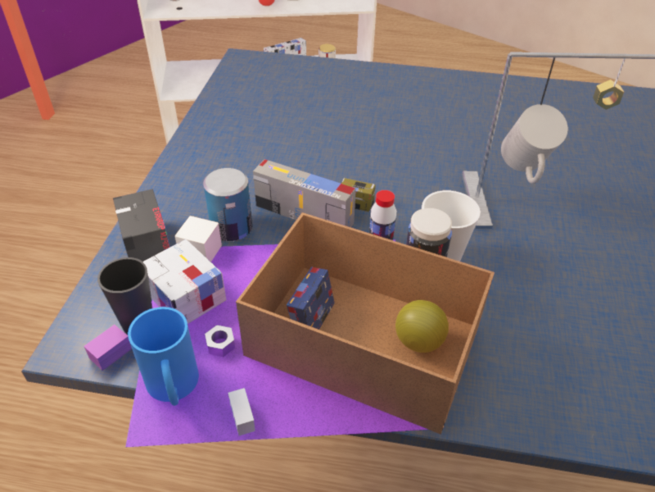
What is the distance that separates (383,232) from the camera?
1017 mm

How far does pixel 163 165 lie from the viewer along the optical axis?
4.000ft

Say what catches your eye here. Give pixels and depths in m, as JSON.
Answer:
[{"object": "cup", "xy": [125, 280], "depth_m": 0.897}, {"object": "bottle", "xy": [383, 216], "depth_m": 0.995}]

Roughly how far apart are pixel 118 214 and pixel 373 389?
1.665 ft

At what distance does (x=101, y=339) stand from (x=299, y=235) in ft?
1.068

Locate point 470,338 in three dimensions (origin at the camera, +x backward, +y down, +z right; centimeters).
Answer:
(-76.5, 11.6, 18.1)

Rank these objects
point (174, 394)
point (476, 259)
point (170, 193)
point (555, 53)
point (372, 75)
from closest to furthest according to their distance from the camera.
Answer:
point (174, 394) → point (555, 53) → point (476, 259) → point (170, 193) → point (372, 75)

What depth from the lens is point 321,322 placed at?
916mm

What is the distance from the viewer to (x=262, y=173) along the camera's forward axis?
1.068m

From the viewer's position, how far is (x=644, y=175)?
1216mm

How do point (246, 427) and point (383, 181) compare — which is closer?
point (246, 427)

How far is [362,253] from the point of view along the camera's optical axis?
36.68 inches

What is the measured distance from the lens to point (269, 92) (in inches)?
56.35

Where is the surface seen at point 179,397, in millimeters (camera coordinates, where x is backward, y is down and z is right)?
(-829, 207, -202)

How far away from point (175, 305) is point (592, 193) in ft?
2.656

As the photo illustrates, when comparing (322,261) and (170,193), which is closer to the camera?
(322,261)

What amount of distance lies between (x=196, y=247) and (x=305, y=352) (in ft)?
0.972

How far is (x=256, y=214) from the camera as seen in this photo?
111.4 centimetres
